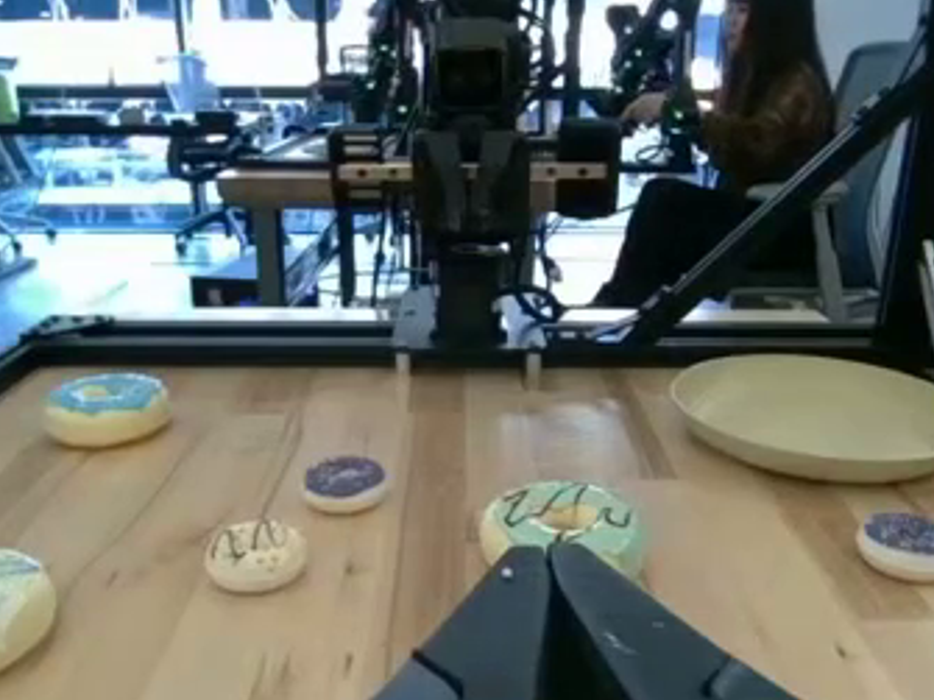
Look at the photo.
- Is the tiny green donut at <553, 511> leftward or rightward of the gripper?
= right
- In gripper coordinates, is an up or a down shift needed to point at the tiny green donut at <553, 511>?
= down
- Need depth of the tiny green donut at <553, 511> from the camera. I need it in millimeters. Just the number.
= 460
